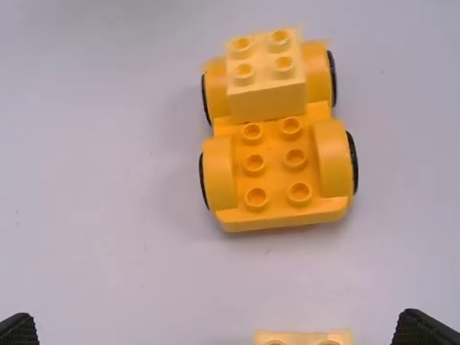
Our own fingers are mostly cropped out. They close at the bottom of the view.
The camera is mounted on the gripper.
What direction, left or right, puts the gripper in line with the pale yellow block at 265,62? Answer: right
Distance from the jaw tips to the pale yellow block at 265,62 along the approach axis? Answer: around 3.8 in
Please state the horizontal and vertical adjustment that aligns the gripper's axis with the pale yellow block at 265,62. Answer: 0.8 in right, then 2.2 in up
